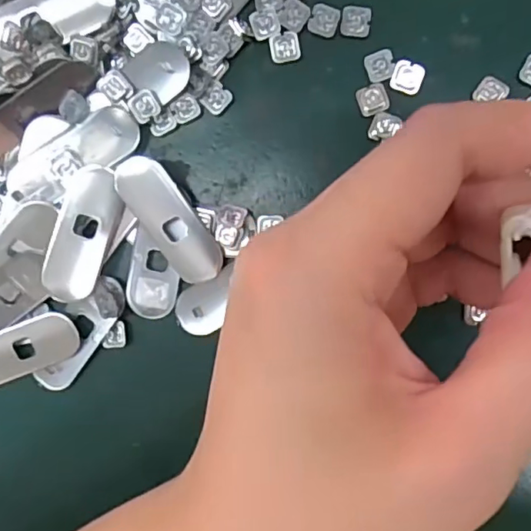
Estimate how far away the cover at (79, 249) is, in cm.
19.6
